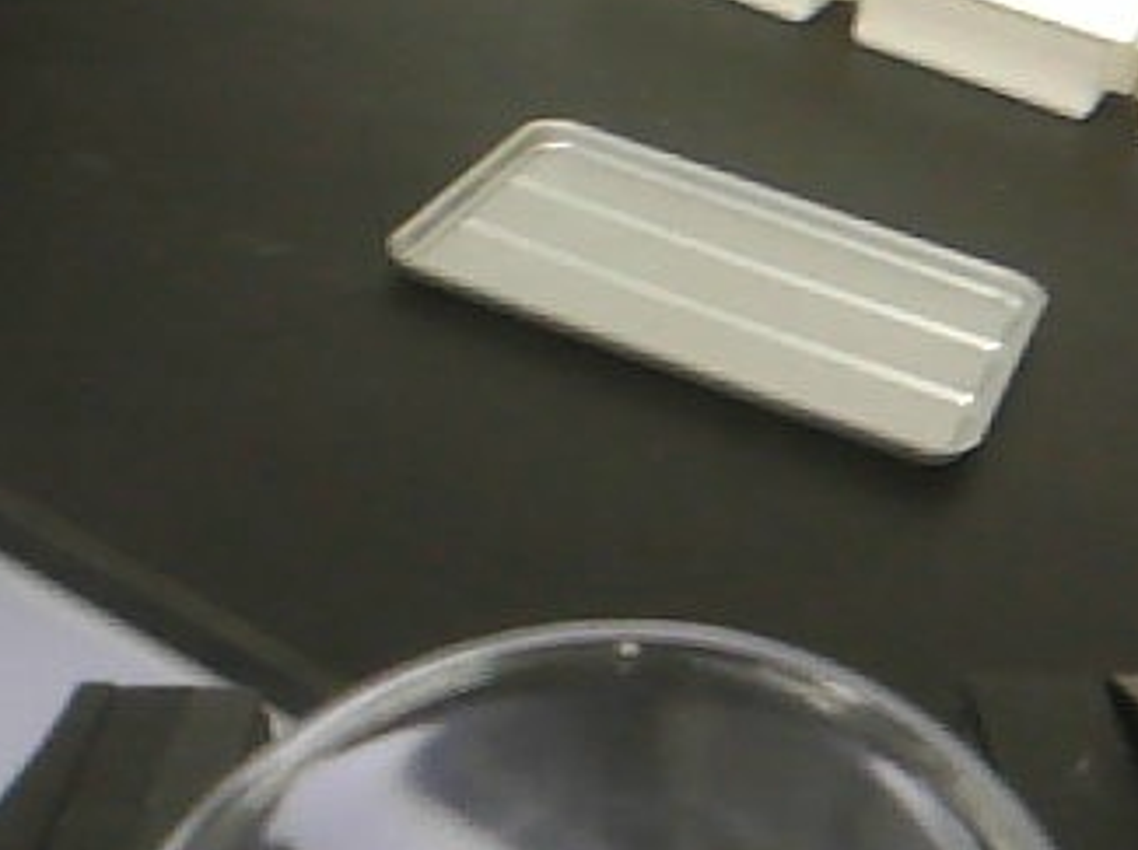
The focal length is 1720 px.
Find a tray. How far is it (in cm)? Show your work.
Location: (873, 334)
Edge pixels: (455, 181), (1005, 380)
Span in the image = sqrt((1005 - 455)^2 + (380 - 181)^2) = 585 px
Physical span ≈ 23.8 cm
Depth = focal length * physical span / span in the image = 1720 * 23.8 / 585 = 70.0 cm
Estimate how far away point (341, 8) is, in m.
0.869
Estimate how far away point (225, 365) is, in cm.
60.7
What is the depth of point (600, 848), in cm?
10.6
